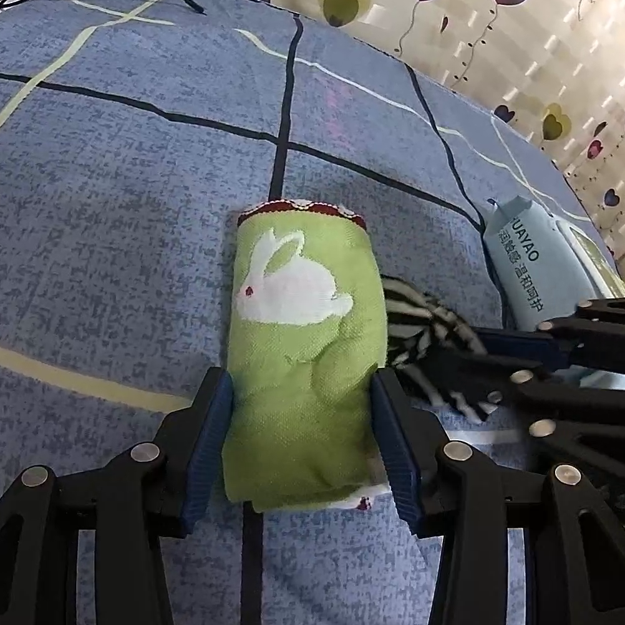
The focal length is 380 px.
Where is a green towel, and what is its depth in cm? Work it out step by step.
Location: (307, 319)
Edge pixels: (227, 352), (383, 364)
Size in pixels = √((383 - 227)² + (364 - 352)²) = 156 px
Physical size ≈ 5.2 cm
Distance = focal length · physical size / size in pixels = 380 · 5.2 / 156 = 12.7 cm
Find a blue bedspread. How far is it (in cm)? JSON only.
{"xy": [17, 252], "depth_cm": 12.1}
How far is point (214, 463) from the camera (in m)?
0.088
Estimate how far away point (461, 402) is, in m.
0.145
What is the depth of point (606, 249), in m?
0.418
